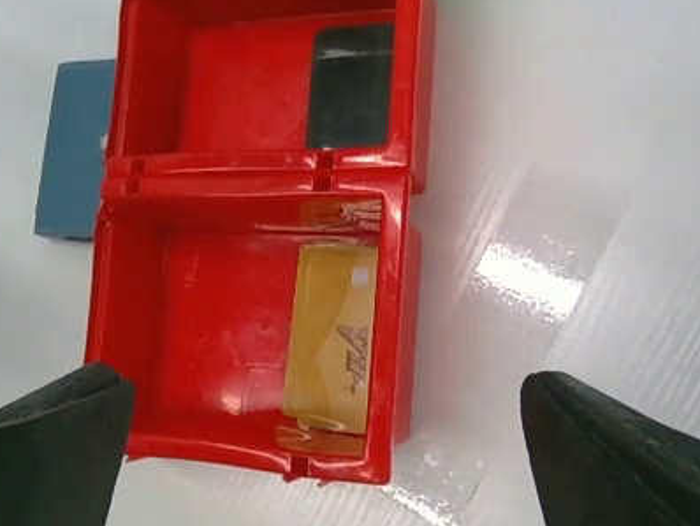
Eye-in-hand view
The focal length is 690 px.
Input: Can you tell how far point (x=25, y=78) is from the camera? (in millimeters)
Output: Roughly 423 millimeters.
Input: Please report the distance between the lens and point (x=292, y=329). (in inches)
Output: Roughly 13.0 inches.
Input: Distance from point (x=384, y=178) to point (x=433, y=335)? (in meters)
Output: Roughly 0.095 meters.
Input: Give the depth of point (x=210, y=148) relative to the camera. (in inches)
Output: Roughly 14.6 inches.
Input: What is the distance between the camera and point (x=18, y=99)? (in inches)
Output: Roughly 16.6 inches.
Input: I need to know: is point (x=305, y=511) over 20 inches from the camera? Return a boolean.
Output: False
